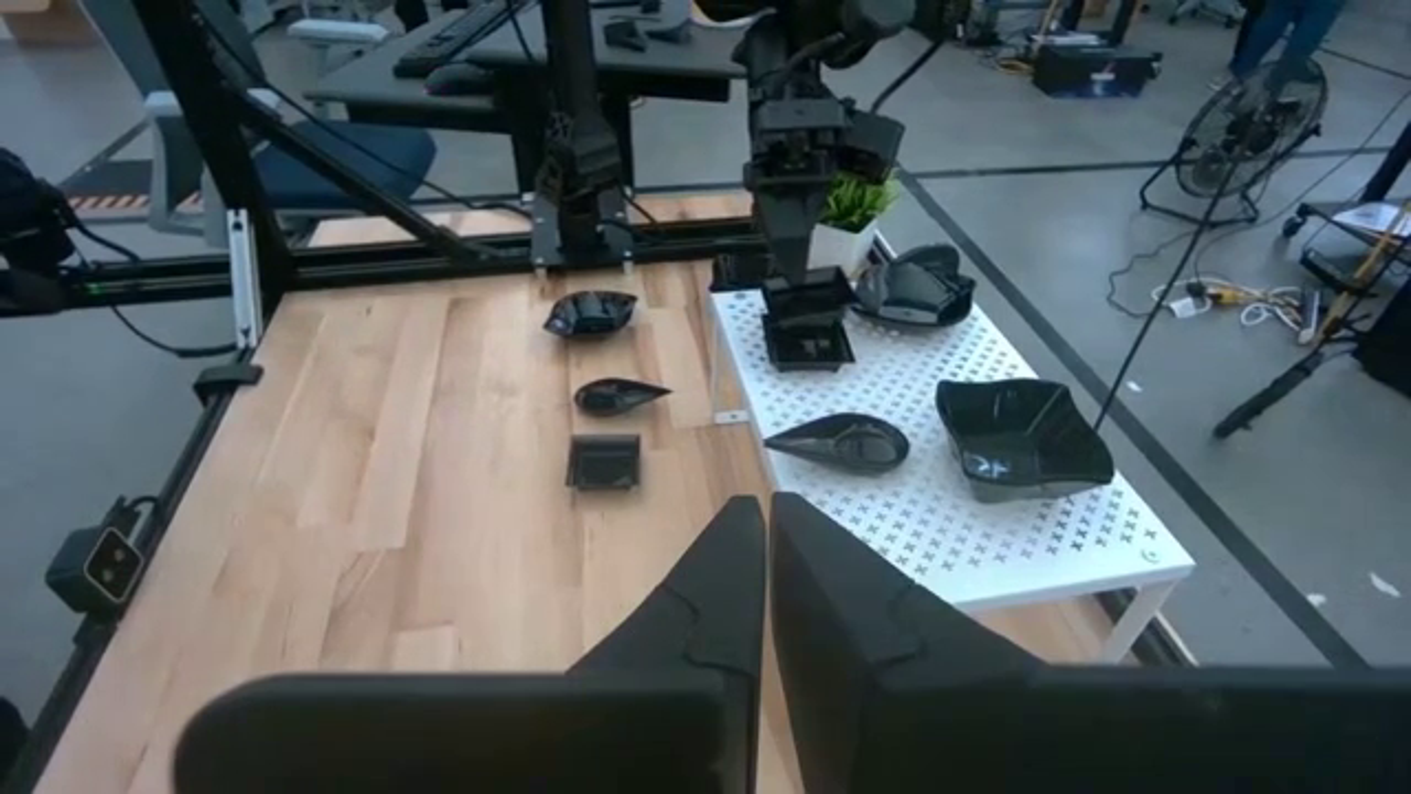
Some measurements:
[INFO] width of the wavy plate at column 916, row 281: 0.091 m
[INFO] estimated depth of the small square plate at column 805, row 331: 0.548 m
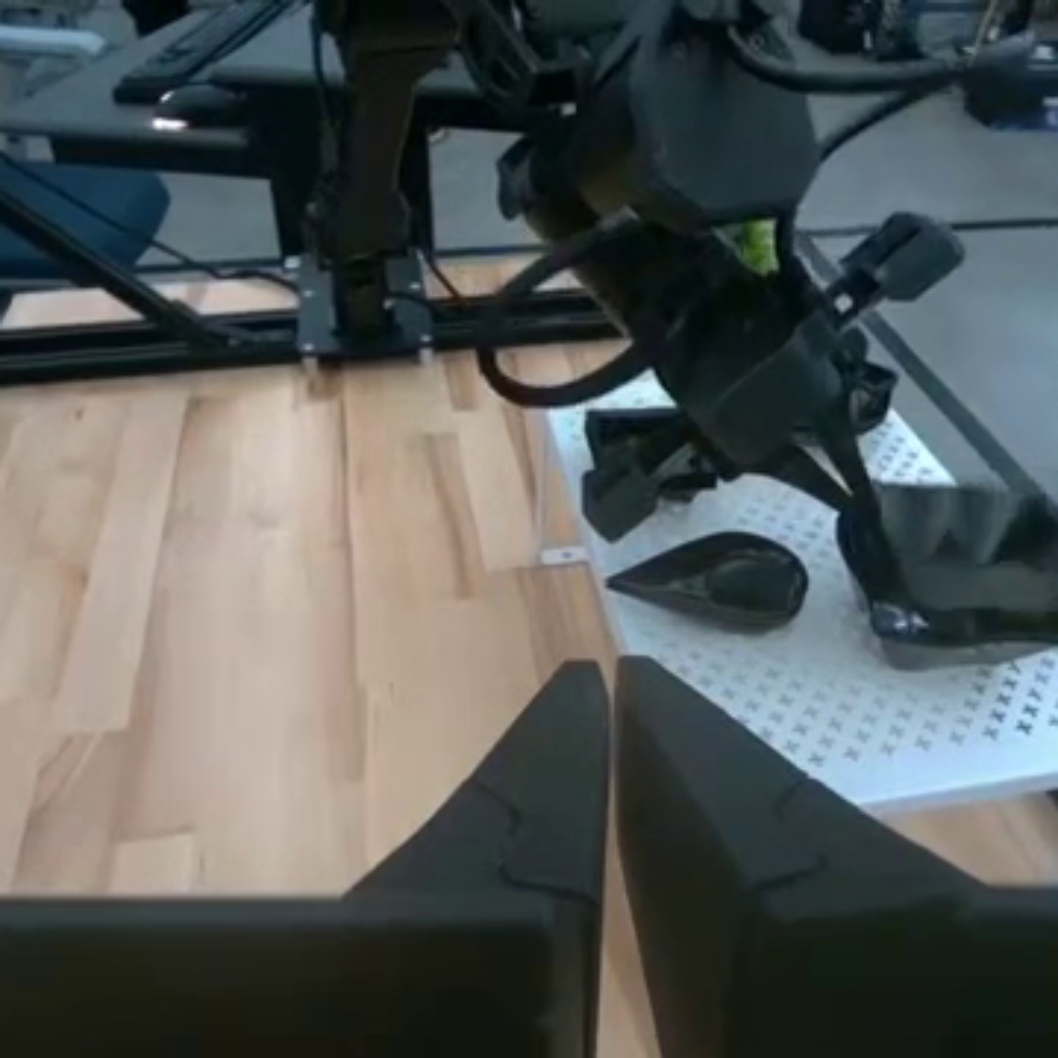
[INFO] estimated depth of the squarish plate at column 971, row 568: 0.424 m
